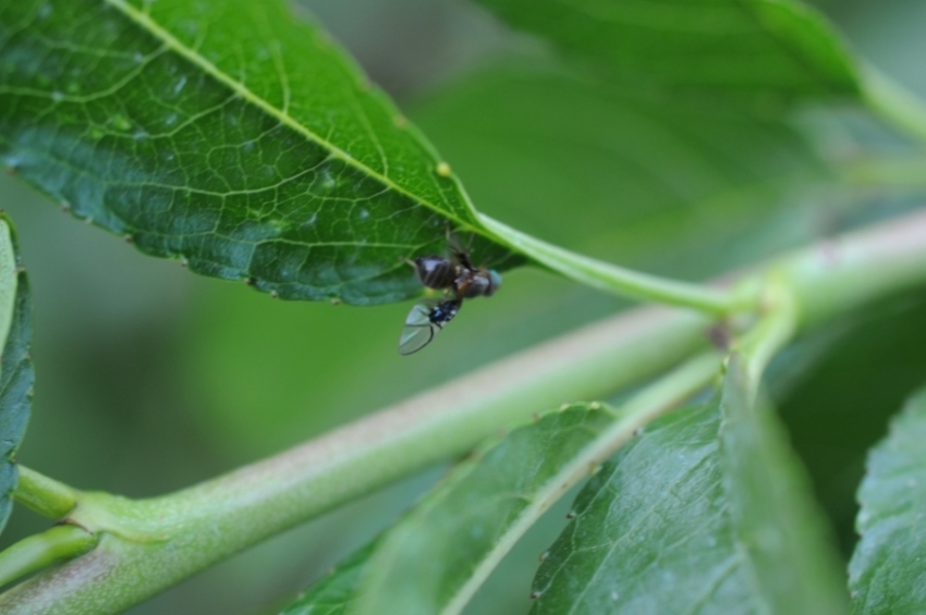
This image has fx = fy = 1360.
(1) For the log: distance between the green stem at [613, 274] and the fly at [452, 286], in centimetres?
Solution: 0.8 cm.
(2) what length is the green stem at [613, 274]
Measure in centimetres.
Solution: 1.1 cm.
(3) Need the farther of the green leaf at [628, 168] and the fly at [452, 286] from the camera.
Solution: The green leaf.
